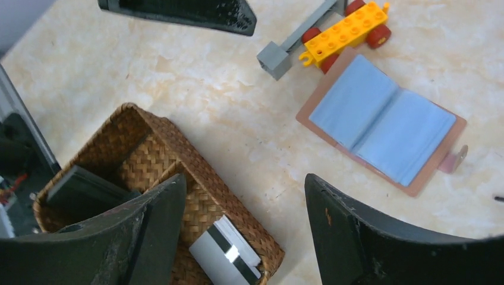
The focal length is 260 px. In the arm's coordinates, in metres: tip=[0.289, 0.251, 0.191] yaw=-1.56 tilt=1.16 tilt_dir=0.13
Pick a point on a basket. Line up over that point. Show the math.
Basket: at (139, 151)
Spot straight below the gripper: (284, 199)
Offset right in the picture ≈ -0.215 m
Offset up in the picture ≈ 0.074 m
Picture right, in the arm's axes = (cos(yaw), sin(yaw)) = (cos(-1.56), sin(-1.56)) = (0.011, -1.000)
Picture up, in the arm's axes = (-sin(yaw), cos(yaw)) = (1.000, 0.011)
Move = offset right · picture right + offset up · picture up = -0.215 · (0.011, -1.000) + 0.074 · (1.000, 0.011) = (0.072, 0.216) m
Goal = tip + move = (0.289, 0.251) + (0.072, 0.216) = (0.361, 0.467) m
Length of the move = √(0.072² + 0.216²) = 0.228 m
Lined up before the move (within 0.02 m)? 0.228 ≥ 0.02, so no
